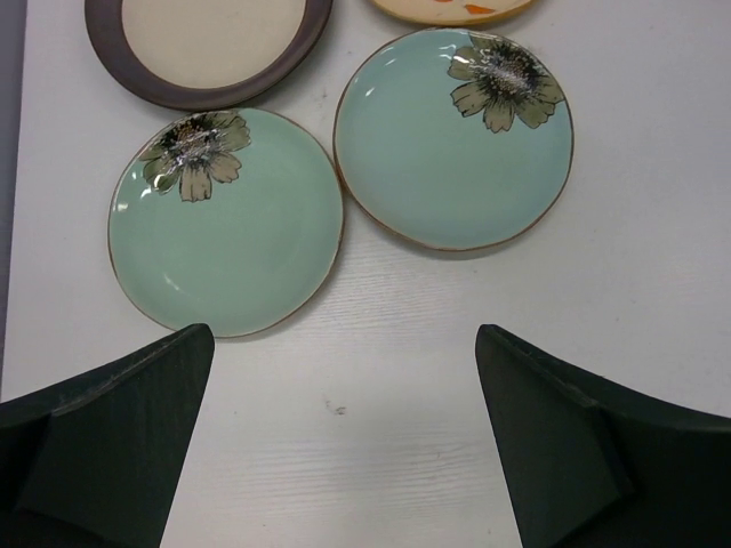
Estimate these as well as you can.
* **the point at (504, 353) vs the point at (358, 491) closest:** the point at (504, 353)
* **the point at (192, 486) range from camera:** 34.8 cm
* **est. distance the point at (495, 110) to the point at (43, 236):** 41.2 cm
